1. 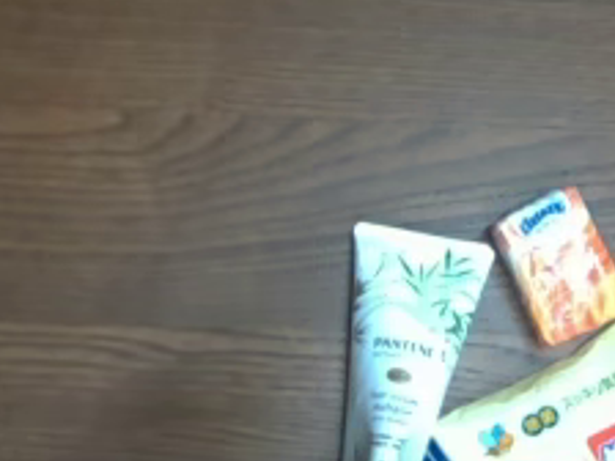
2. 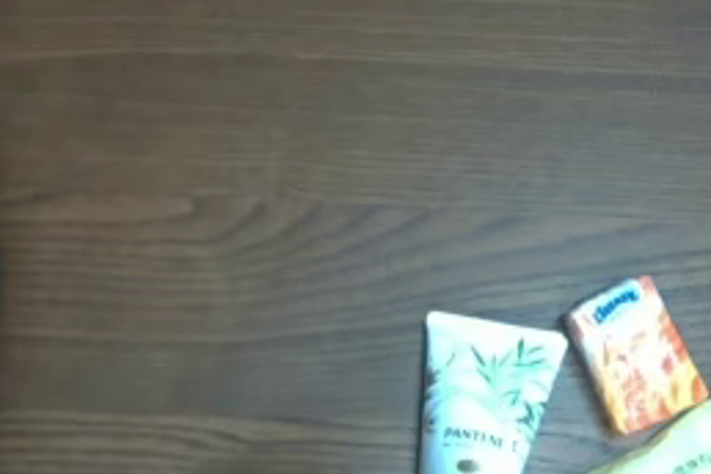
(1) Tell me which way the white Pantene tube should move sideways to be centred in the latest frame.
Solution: left
